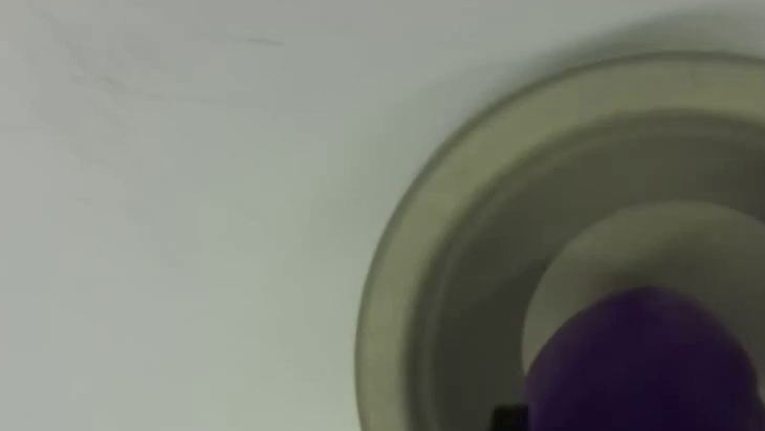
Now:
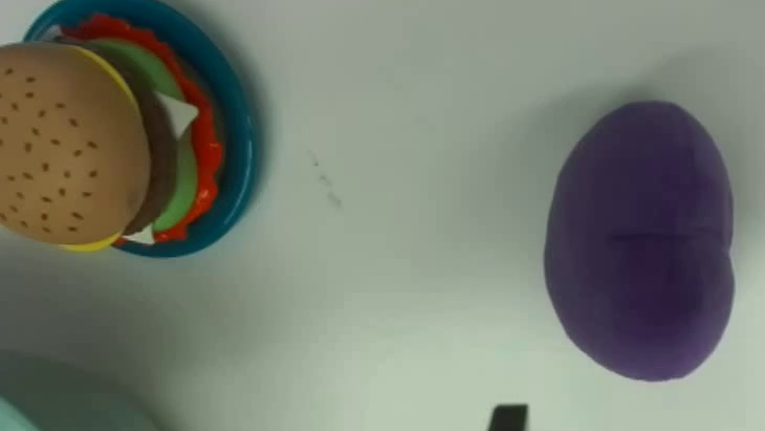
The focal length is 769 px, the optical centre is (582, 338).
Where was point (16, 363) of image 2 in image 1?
out of view
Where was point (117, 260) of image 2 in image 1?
out of view
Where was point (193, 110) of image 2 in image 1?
out of view
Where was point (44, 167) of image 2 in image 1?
out of view
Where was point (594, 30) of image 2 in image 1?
out of view
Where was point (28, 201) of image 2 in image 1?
out of view
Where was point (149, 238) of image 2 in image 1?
out of view
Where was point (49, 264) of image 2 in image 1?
out of view
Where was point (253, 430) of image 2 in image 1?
out of view
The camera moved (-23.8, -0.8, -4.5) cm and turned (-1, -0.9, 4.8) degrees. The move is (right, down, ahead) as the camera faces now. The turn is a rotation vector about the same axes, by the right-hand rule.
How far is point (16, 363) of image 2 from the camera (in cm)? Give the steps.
Match in image 1: out of view, so can't triangulate
Estimated depth ≈ 28.8 cm
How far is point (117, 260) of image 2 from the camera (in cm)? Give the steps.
Match in image 1: out of view, so can't triangulate
Estimated depth ≈ 32.0 cm
